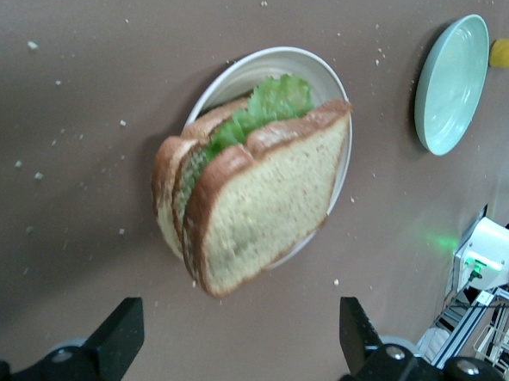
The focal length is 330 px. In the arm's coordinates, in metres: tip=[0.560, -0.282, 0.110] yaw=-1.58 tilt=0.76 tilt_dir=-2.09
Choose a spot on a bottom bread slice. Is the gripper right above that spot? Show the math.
Bottom bread slice: at (259, 198)
Spot straight below the gripper: (202, 266)
Offset right in the picture ≈ 0.041 m
Offset up in the picture ≈ 0.031 m
Picture right, in the arm's axes = (cos(yaw), sin(yaw)) = (cos(-1.58), sin(-1.58)) = (-0.009, -1.000)
Picture up, in the arm's axes = (-sin(yaw), cos(yaw)) = (1.000, -0.009)
Move = offset right · picture right + offset up · picture up = 0.041 · (-0.009, -1.000) + 0.031 · (1.000, -0.009) = (0.031, -0.041) m
New position = tip + move = (0.560, -0.282) + (0.031, -0.041) = (0.591, -0.323) m
Distance to move = √(0.031² + (-0.041)²) = 0.051 m
Lined up (within 0.02 m)? 0.051 ≥ 0.02, so no
